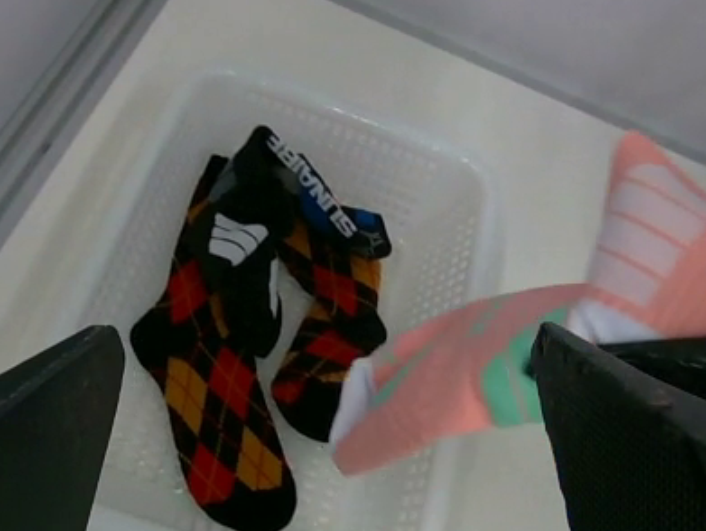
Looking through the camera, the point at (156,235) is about 52.1 cm away.
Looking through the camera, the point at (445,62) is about 75.6 cm away.
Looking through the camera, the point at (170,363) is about 51.9 cm away.
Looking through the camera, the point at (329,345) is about 54.7 cm away.
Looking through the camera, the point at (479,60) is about 77.8 cm away.
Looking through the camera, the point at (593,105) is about 79.4 cm away.
